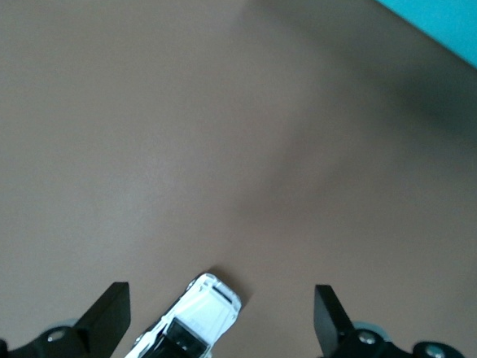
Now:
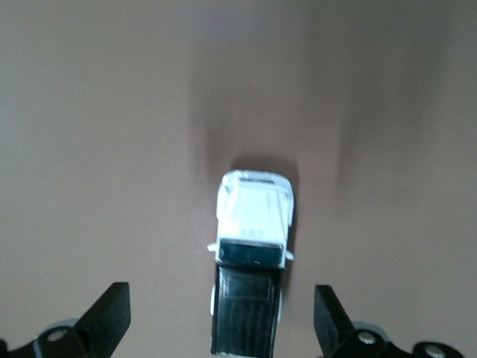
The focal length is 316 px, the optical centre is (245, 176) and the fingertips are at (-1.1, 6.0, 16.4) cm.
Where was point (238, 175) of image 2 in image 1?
[213, 282]
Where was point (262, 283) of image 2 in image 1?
out of view
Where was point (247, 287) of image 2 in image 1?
out of view
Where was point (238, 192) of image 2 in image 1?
[206, 295]
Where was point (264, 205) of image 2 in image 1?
[216, 314]
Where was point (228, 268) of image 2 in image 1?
[167, 340]
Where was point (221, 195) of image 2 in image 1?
[194, 288]
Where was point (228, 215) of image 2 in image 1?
[190, 304]
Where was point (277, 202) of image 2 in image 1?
[225, 317]
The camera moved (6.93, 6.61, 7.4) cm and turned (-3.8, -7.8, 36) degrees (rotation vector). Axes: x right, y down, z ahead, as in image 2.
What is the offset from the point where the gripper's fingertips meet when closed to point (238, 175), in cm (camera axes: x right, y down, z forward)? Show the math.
Same point in image 1: (213, 282)
Lens distortion: small
Without the rotation = (213, 282) rotated by (3.8, 7.8, -36) degrees = (315, 247)
Shift in x = 315 − 238 = 77 px
Pixels from centre = 315 − 245 = 70 px
Depth = (focal length × move right − pixels from centre × move ahead) / shift = (316 × 6.93 − 70 × 7.4) / 77 = (2189.88 − 518) / 77 = 1671.88 / 77 = 21.7 cm
Right of the camera = (x − centre x) × depth / focal length = (238 − 245) × 21.7 / 316 = -0.5 cm
Down from the camera = (y − centre y) × depth / focal length = (175 − 176) × 21.7 / 316 = -0.1 cm
Offset = (right, down, depth) − fingertips = (-0.5, -0.1, 21.7) − (-1.1, 6.0, 16.4) = (0.6, -6.1, 5.3) cm
Would the fingertips close on that exact spot? no
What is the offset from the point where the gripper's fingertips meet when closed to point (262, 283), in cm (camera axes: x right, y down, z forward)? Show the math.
Same point in image 1: out of view, so can't triangulate
Estimated depth ≈ 20.4 cm
Right of the camera = (x − centre x) × depth / focal length = (262 − 245) × 20.4 / 316 = 1.1 cm
Down from the camera = (y − centre y) × depth / focal length = (283 − 176) × 20.4 / 316 = 6.9 cm
Offset = (right, down, depth) − fingertips = (1.1, 6.9, 20.4) − (-1.1, 6.0, 16.4) = (2.2, 0.9, 4.0) cm
Would the fingertips close on that exact spot? no
